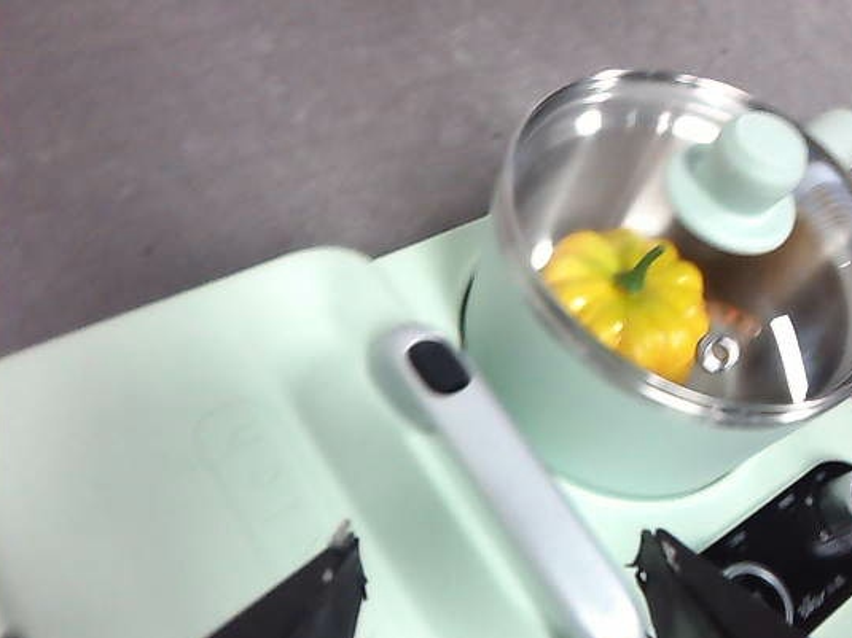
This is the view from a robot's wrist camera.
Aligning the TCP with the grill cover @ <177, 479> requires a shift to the left.
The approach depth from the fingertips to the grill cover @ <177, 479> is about 11.1 centimetres.
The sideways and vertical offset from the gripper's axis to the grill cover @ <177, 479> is 11.0 centimetres left and 4.4 centimetres down.
